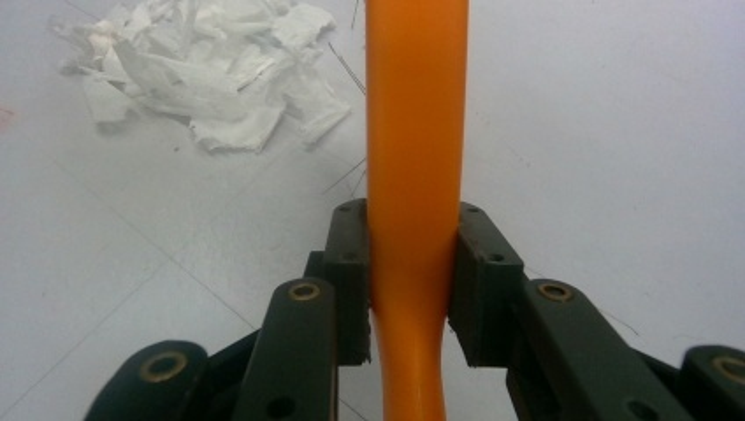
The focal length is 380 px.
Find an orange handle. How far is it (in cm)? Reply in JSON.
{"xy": [417, 28], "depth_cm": 7.8}
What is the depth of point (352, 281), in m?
0.08
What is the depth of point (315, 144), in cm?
21.1
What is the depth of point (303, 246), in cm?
17.8
